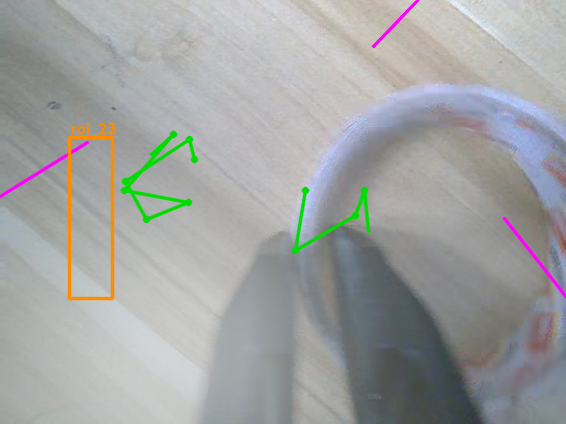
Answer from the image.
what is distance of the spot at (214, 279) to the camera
4.3 in
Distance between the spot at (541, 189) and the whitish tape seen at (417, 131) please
1.7 in
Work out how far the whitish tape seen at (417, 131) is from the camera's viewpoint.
4.2 in
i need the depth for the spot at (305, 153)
4.3 in
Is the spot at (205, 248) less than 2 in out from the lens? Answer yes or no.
no
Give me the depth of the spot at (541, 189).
4.3 in
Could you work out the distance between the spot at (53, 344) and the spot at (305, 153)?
3.9 in
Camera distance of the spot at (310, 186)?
4.3 in
